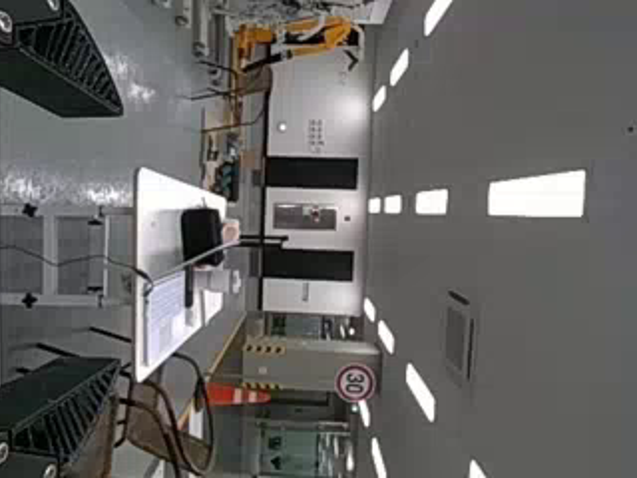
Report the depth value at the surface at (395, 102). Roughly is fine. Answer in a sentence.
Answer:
It's roughly 7.9 metres from the lens.
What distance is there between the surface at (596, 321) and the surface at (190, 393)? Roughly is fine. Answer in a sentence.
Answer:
I'd say 3.9 metres.
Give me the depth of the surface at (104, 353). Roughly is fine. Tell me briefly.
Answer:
Roughly 2.4 metres from the viewpoint.
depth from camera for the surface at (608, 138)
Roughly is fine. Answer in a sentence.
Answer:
It's about 2.4 metres away.
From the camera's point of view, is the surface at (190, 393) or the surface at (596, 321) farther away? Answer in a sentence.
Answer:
The surface at (190, 393) is deeper.
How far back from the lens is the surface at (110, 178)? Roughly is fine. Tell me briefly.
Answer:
Looks like 2.5 metres.
